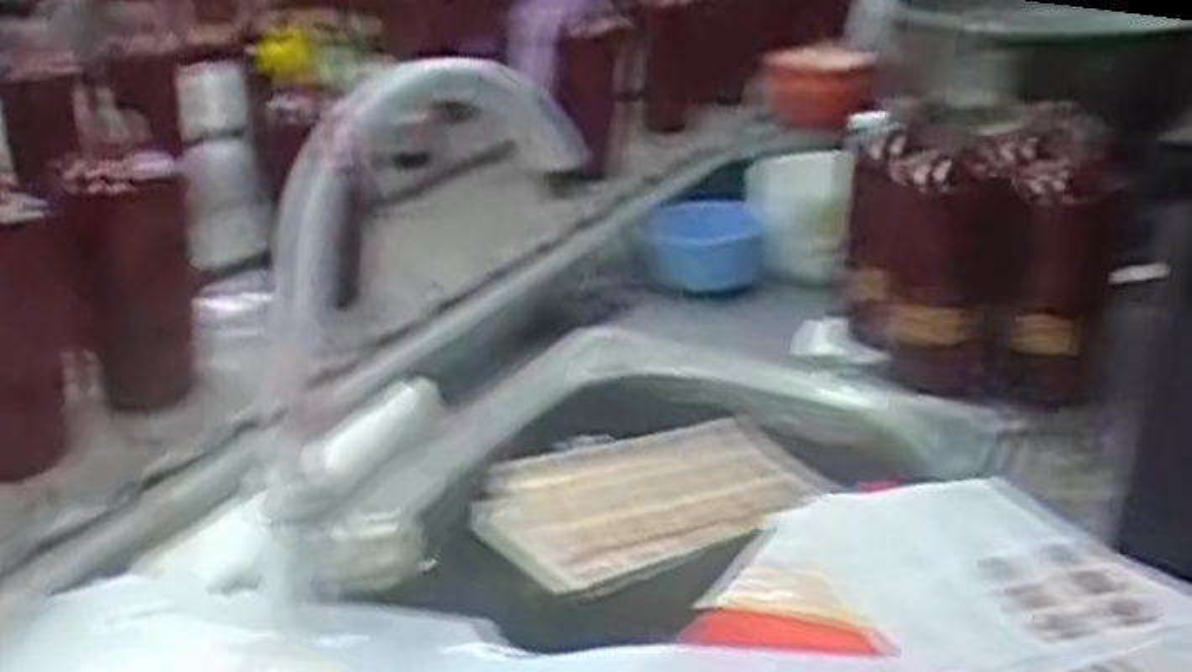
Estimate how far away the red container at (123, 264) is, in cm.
80.1
